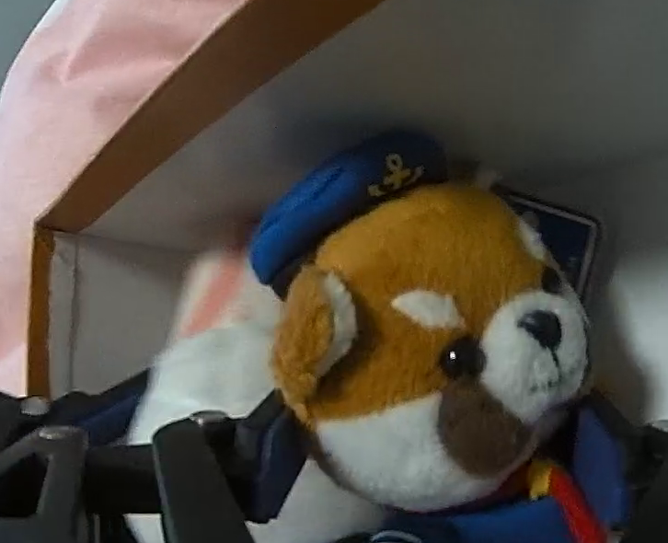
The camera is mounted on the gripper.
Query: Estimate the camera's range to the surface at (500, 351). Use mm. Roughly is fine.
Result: 120mm
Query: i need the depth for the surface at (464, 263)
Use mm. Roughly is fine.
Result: 123mm
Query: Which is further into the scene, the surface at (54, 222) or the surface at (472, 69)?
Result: the surface at (54, 222)
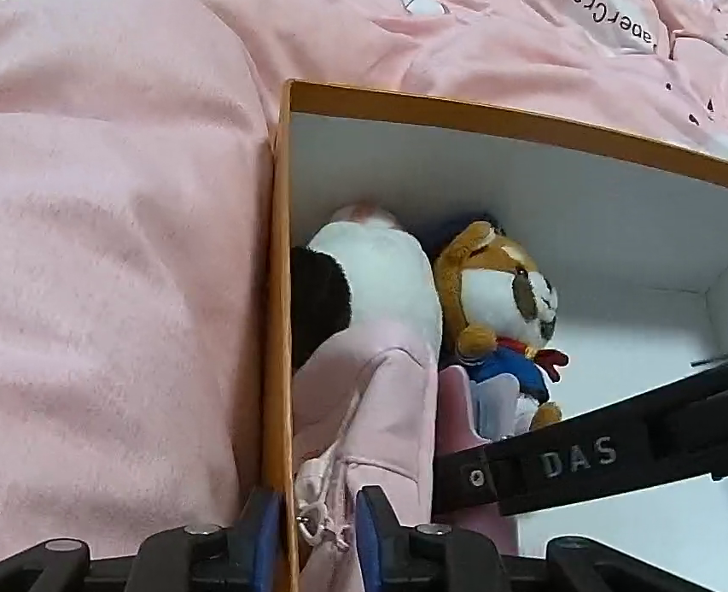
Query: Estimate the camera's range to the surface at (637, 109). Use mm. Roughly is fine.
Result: 465mm
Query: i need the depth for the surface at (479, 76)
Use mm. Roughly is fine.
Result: 416mm
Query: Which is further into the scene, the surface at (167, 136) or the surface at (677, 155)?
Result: the surface at (677, 155)
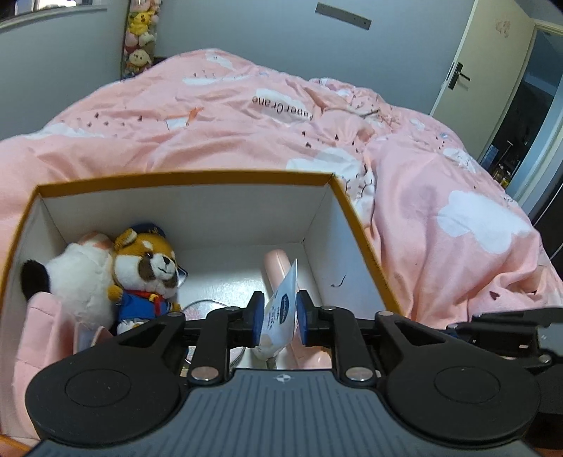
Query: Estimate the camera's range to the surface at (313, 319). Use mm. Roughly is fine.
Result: 104mm
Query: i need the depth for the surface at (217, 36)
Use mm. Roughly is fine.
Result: 1522mm
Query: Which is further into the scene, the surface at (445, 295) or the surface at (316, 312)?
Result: the surface at (445, 295)
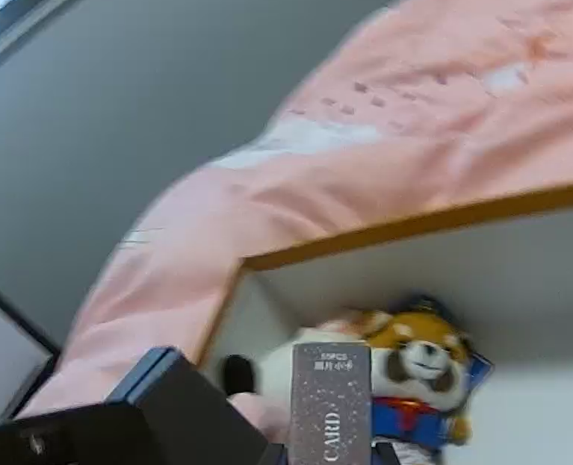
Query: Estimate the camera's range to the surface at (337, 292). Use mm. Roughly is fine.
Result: 384mm
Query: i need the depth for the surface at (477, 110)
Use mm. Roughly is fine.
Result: 508mm
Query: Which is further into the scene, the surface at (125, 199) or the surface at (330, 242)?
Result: the surface at (125, 199)
